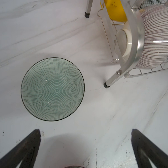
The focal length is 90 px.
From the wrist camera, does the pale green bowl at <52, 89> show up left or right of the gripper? left
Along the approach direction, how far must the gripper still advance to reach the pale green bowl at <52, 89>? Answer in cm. roughly 12.7 cm
